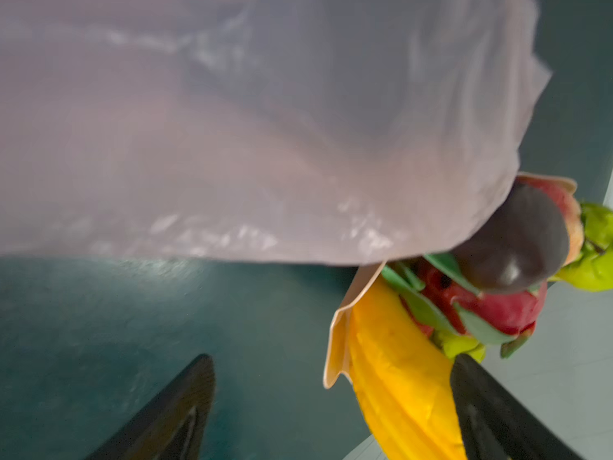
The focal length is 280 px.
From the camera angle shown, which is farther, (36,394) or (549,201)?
(36,394)

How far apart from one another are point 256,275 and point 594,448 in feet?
2.05

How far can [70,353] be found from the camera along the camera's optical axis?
205mm

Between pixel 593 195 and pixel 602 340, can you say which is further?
pixel 602 340

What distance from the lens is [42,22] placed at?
0.11m

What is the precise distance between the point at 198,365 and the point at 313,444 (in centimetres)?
49.8

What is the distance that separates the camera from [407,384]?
0.14 m

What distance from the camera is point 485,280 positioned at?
14.6 cm

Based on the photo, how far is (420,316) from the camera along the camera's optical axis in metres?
0.19

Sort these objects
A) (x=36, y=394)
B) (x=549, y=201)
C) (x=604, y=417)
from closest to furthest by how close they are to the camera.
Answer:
(x=549, y=201)
(x=36, y=394)
(x=604, y=417)

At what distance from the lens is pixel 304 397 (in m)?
0.37

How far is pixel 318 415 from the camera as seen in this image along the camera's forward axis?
0.43m

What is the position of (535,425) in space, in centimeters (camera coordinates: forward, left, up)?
(6.0, -5.2, -4.1)

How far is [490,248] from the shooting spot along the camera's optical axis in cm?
14.0

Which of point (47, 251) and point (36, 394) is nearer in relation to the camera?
point (47, 251)

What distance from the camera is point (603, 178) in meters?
0.33

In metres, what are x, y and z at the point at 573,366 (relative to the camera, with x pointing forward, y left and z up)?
(0.480, -0.496, -0.237)

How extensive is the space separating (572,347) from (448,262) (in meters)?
0.57

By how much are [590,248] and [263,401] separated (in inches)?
13.58

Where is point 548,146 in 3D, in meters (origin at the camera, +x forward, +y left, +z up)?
(0.252, -0.243, 0.078)

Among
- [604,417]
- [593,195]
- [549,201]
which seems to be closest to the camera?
[549,201]

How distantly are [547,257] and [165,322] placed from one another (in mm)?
247

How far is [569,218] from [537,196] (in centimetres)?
3.9
